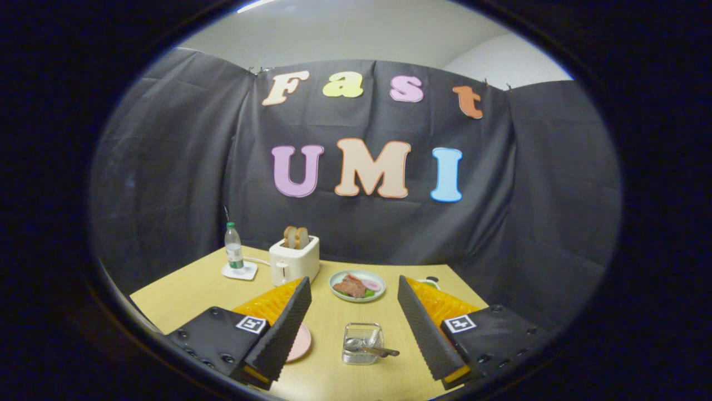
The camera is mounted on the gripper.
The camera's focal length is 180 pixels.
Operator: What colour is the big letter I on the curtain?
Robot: The letter I is light blue.
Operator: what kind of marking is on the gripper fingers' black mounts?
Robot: black and white square tags
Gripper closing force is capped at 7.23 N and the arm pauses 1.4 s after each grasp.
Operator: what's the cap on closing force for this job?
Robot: The closing force is capped at 7.23 N.
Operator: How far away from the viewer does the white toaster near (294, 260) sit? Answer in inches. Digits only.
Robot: 19.4
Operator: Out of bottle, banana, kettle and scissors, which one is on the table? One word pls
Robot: Bottle
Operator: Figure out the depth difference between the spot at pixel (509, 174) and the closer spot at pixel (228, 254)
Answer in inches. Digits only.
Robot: 8.8
